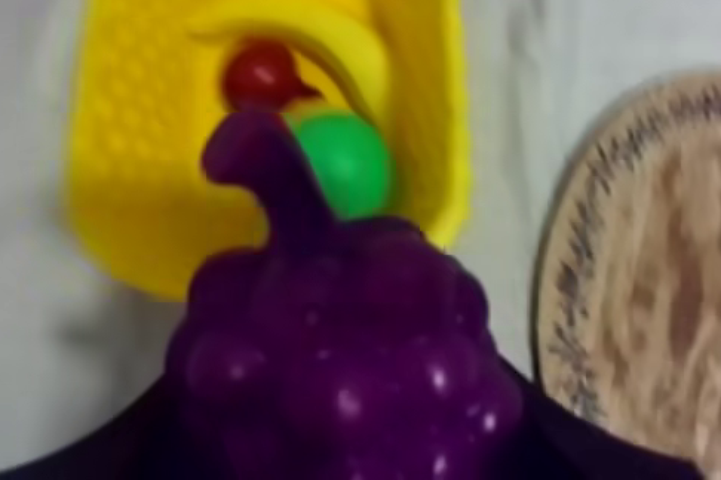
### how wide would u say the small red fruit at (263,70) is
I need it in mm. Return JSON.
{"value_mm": 53}

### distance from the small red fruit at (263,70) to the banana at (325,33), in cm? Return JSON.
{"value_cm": 5.2}

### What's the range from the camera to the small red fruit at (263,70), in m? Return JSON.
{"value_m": 0.355}

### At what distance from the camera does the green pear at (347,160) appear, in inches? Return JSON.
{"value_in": 12.7}

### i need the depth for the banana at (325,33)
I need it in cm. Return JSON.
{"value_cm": 37.2}

